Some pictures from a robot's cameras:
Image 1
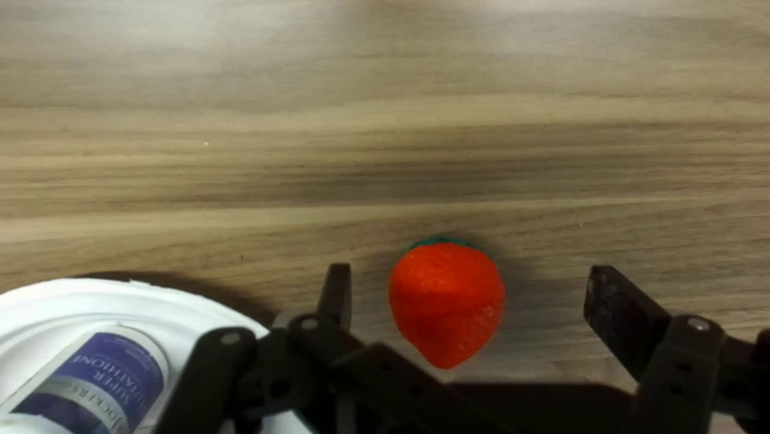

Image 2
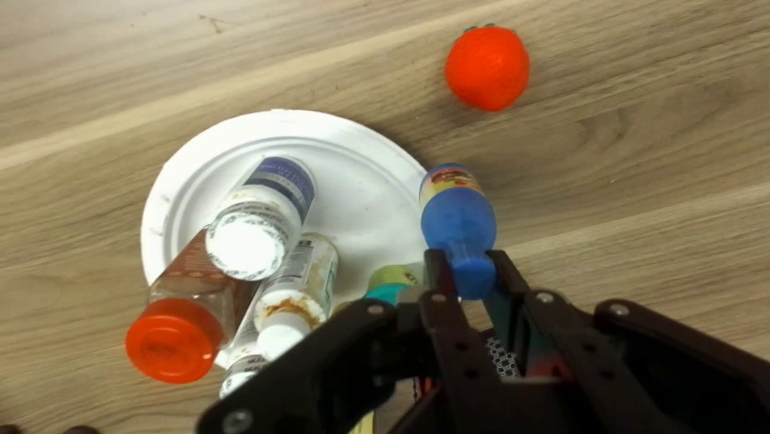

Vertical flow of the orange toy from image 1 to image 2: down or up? up
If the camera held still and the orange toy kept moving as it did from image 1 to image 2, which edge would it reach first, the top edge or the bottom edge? the top edge
